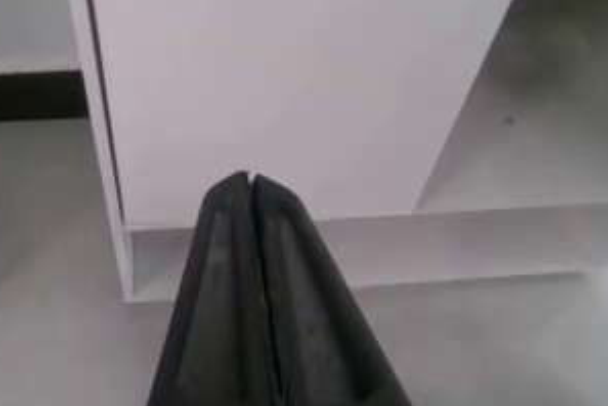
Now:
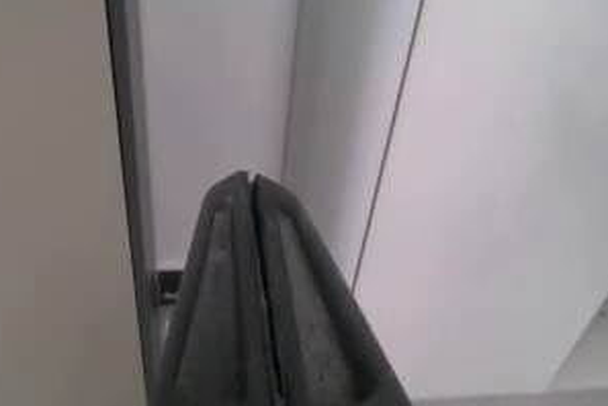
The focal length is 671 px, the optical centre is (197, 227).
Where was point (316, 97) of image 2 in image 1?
out of view
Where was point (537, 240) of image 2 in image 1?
out of view
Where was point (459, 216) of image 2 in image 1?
out of view
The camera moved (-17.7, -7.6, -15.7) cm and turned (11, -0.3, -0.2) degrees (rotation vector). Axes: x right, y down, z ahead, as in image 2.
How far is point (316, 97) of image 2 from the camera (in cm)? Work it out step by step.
Same point in image 1: out of view, so can't triangulate
Estimated depth ≈ 55.9 cm
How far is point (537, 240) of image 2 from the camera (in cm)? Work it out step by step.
Same point in image 1: out of view, so can't triangulate
Estimated depth ≈ 50.8 cm
